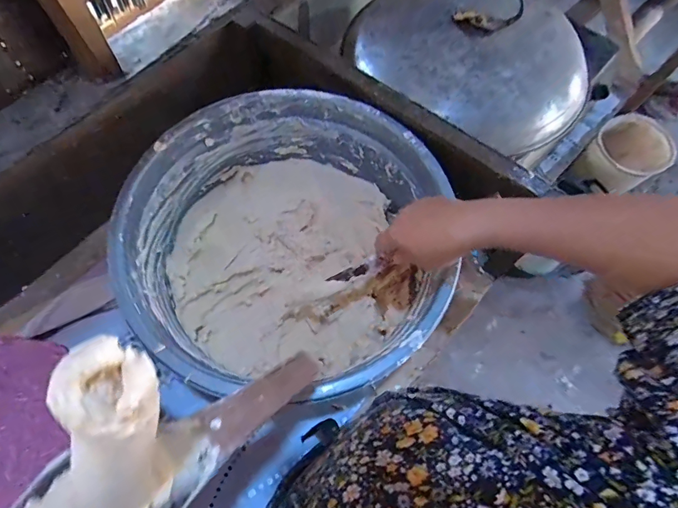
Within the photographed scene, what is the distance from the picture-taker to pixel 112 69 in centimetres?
62.6

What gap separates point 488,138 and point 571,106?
187 mm

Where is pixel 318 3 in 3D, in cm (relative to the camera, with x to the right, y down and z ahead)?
(-4.7, -54.0, 89.3)

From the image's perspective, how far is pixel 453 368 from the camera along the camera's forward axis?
1.328m

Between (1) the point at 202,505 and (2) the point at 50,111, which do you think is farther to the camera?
(2) the point at 50,111

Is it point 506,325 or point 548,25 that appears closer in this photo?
point 548,25

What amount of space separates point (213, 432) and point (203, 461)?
0.019m

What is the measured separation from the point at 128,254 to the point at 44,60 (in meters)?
0.399

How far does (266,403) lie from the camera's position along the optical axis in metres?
0.280

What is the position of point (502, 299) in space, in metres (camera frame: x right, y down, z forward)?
(0.516, 0.147, 1.365)

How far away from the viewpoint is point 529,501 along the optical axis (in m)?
0.219

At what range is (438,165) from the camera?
53.4 cm

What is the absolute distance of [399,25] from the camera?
30.40 inches

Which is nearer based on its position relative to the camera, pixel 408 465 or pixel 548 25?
pixel 408 465

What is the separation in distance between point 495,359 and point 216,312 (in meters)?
1.059

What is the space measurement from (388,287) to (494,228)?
0.230m

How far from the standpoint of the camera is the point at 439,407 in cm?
30.8

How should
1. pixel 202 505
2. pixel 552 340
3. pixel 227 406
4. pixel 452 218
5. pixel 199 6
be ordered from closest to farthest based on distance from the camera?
pixel 227 406 → pixel 452 218 → pixel 202 505 → pixel 199 6 → pixel 552 340

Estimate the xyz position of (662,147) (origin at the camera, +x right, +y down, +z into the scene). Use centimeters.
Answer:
(106.6, -35.5, 146.2)

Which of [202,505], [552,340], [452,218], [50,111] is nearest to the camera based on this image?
[452,218]

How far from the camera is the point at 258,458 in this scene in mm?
546

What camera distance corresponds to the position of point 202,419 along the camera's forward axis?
0.832 feet

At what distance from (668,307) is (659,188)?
1739 millimetres
